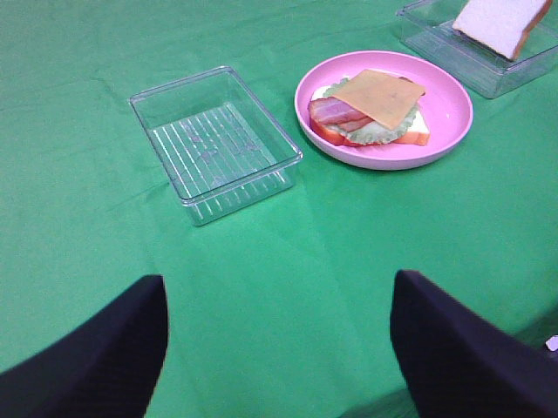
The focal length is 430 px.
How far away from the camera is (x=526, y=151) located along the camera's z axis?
19.83 inches

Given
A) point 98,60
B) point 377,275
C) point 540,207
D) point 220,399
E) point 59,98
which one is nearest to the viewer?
point 220,399

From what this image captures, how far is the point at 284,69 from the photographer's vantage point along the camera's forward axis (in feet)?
2.049

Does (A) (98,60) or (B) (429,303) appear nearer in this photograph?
(B) (429,303)

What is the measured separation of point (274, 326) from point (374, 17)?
1.813ft

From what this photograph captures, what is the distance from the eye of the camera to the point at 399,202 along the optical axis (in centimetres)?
45.8

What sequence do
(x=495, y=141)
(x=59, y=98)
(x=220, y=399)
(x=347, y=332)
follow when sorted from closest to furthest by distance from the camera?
(x=220, y=399) → (x=347, y=332) → (x=495, y=141) → (x=59, y=98)

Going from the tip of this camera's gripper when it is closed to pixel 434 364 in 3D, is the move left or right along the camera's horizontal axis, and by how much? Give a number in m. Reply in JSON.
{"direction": "right", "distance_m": 0.034}

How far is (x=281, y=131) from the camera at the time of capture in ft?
1.519

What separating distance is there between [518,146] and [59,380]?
21.59 inches

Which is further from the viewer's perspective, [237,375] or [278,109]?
[278,109]

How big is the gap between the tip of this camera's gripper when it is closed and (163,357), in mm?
34

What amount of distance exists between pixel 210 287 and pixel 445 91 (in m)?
0.382

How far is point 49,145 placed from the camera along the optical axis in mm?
530

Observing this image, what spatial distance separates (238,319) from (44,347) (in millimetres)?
164

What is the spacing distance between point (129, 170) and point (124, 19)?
1.186ft

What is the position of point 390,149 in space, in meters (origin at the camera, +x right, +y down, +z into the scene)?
(0.132, -0.048, 0.504)

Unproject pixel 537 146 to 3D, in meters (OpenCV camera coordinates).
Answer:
(0.304, -0.051, 0.509)

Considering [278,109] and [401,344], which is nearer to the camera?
[401,344]

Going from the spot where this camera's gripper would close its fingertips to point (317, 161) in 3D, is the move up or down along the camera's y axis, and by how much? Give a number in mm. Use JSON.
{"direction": "up", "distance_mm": 65}

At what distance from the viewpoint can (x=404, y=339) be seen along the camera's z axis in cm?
11.1

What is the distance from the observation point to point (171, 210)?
459 mm

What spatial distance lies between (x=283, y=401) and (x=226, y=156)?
10.90 inches

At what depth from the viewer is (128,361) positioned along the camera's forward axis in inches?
3.64

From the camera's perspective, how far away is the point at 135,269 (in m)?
0.412

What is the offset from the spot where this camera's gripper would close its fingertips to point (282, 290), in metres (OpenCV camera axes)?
(0.005, 0.060, 0.273)

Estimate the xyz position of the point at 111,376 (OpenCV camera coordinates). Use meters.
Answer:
(-0.032, 0.036, 0.083)
